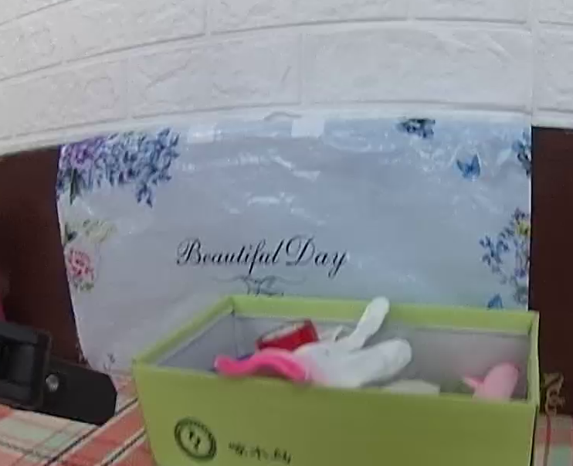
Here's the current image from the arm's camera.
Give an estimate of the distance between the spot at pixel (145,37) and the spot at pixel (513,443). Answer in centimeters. Approx. 51.6 cm.
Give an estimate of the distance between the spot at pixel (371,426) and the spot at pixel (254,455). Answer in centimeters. Approx. 9.3 cm.
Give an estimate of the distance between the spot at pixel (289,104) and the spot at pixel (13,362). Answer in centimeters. Approx. 42.3 cm.
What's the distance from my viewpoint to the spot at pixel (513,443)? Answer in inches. Approx. 11.7 in.
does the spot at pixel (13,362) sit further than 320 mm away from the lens No.
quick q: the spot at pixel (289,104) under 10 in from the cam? No.
